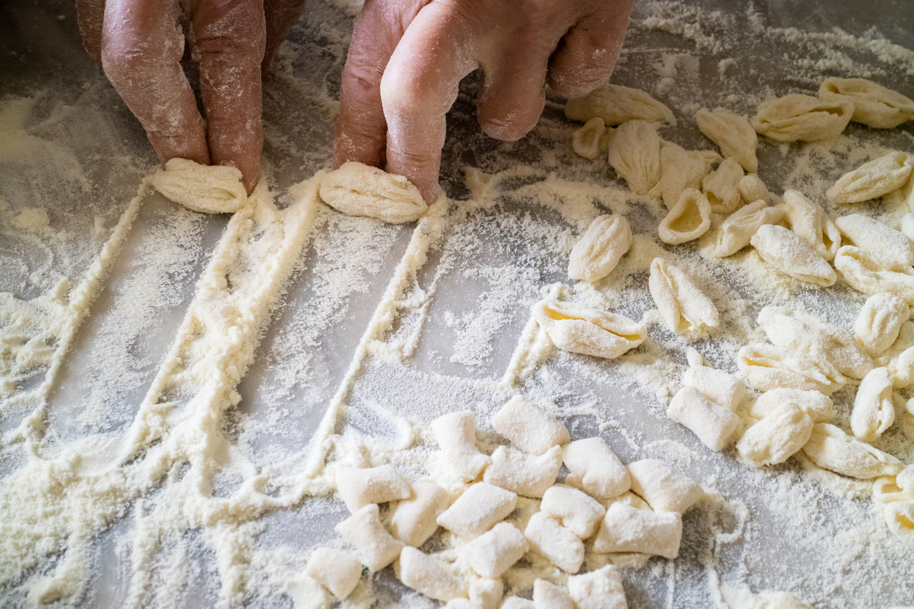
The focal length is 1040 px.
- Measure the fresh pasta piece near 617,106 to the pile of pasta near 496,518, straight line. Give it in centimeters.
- Just about 19.3 centimeters.
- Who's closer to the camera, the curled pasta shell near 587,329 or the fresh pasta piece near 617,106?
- The curled pasta shell is in front.
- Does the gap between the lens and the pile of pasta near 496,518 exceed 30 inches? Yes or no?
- no
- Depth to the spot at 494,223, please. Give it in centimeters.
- It's 40.5 centimeters away.
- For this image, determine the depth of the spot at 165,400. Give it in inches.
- 13.7 inches, roughly.
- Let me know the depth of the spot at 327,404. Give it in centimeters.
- The depth is 35.4 centimeters.
